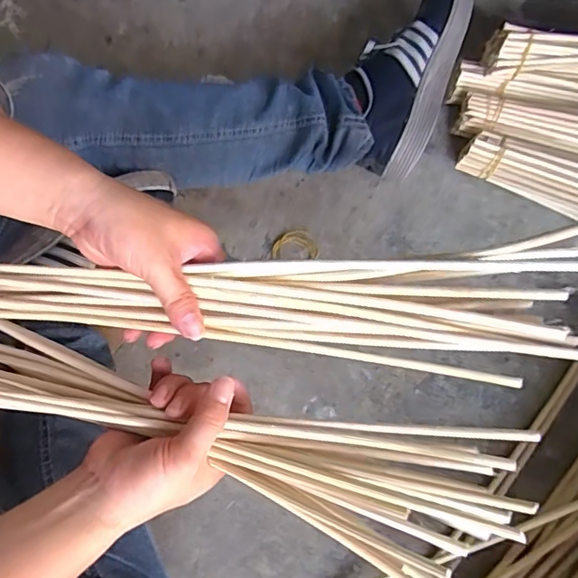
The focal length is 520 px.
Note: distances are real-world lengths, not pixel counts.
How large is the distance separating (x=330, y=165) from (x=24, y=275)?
1.305ft

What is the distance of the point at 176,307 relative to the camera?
362 millimetres

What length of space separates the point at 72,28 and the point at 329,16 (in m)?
0.376

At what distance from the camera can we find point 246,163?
61.6cm

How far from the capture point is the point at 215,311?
37.9cm

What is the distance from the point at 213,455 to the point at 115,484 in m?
0.070

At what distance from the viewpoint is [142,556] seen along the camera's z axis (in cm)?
40.1

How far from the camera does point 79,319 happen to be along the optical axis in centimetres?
37.4

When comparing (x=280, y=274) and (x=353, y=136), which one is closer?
(x=280, y=274)

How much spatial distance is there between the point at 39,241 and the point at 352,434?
0.370m

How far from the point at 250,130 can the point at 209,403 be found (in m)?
0.359

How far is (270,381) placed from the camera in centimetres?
59.3

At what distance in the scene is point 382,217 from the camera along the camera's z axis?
699 millimetres

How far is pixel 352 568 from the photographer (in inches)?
20.77

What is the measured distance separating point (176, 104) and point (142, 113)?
0.042m

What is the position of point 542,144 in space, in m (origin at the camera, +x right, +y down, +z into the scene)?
(0.288, -0.170, 0.701)

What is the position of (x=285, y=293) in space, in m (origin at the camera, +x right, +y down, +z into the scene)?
(-0.007, 0.004, 0.375)

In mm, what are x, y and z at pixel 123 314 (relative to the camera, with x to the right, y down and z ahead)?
(-128, 20, 377)

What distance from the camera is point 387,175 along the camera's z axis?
2.217 ft
